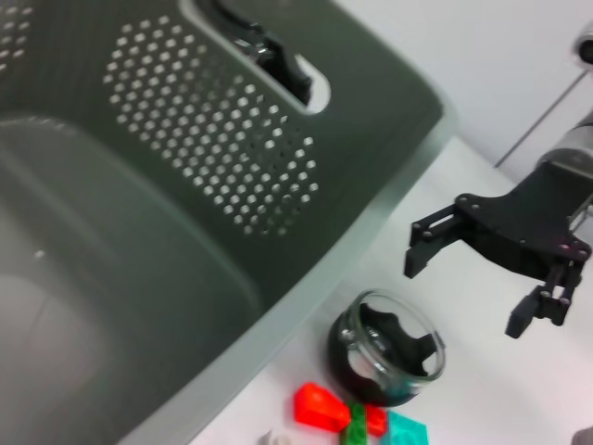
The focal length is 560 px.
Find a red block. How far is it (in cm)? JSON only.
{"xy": [318, 408], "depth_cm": 35.1}
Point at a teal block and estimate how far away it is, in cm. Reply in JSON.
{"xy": [404, 431], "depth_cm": 38.1}
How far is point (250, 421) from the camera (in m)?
0.336
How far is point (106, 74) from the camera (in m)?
0.394
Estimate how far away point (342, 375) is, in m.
0.381
